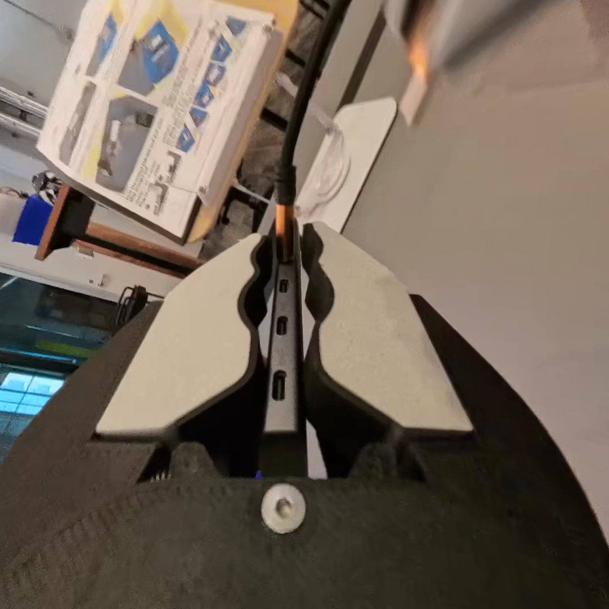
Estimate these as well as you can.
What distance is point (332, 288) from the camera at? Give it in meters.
0.10 meters, roughly.
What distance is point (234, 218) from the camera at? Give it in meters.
3.37 meters, roughly.
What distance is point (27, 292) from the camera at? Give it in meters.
4.19 meters, roughly.
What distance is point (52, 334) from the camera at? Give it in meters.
4.54 meters, roughly.
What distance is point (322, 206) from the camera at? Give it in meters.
0.51 meters, roughly.
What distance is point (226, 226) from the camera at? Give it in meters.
3.62 meters, roughly.
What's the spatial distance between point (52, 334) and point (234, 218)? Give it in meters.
Looks like 3.11 meters.
